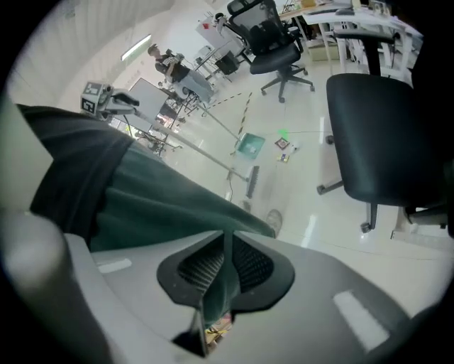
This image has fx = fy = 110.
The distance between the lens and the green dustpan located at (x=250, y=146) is 1083 mm.
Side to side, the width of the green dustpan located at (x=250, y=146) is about 239 mm.
